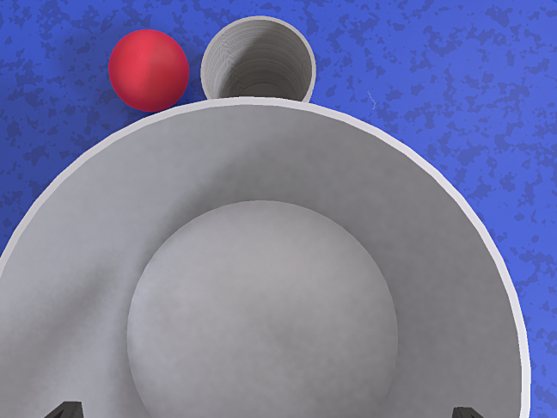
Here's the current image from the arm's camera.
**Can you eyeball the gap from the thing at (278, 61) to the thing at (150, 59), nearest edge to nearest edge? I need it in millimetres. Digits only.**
21

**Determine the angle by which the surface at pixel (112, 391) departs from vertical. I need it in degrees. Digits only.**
9

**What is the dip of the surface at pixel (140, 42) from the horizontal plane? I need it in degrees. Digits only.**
20

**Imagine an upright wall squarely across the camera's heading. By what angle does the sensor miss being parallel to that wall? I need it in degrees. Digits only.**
82

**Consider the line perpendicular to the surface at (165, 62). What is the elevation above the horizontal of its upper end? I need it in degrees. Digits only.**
53

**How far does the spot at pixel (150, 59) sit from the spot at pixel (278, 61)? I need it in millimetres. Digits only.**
65

